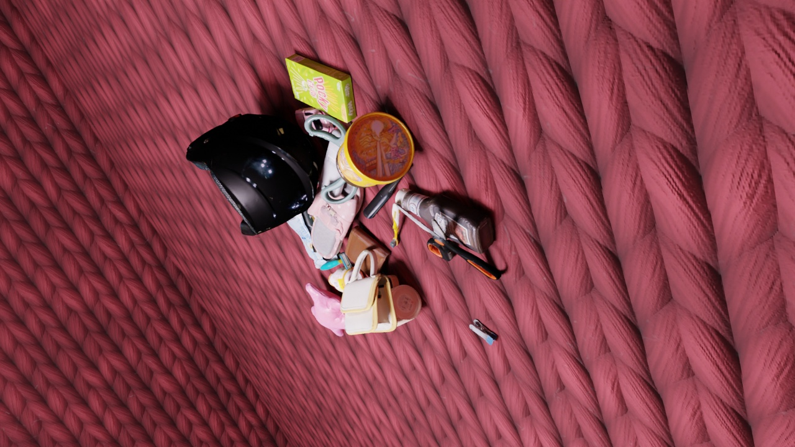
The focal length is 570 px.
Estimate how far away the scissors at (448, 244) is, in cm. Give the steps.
Opposite edges: (398, 204), (485, 276)
True size parallel to the image plane ≈ 18.8 cm
Size in pixels = √((485 - 398)² + (276 - 204)²) = 113 px
Depth = focal length · true size / size in pixels = 570 · 18.8 / 113 = 94.8 cm
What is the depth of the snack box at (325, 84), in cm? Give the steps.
Opposite edges: (285, 58), (356, 116)
True size parallel to the image plane ≈ 16.8 cm
Size in pixels = √((356 - 285)² + (116 - 58)²) = 92 px
Depth = focal length · true size / size in pixels = 570 · 16.8 / 92 = 104.1 cm
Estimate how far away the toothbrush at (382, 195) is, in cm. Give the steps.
Opposite edges: (402, 176), (367, 218)
True size parallel to the image plane ≈ 10.3 cm
Size in pixels = √((402 - 367)² + (218 - 176)²) = 55 px
Depth = focal length · true size / size in pixels = 570 · 10.3 / 55 = 106.7 cm
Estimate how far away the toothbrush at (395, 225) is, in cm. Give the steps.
Opposite edges: (397, 204), (395, 247)
True size parallel to the image plane ≈ 8.1 cm
Size in pixels = √((397 - 395)² + (247 - 204)²) = 43 px
Depth = focal length · true size / size in pixels = 570 · 8.1 / 43 = 107.4 cm
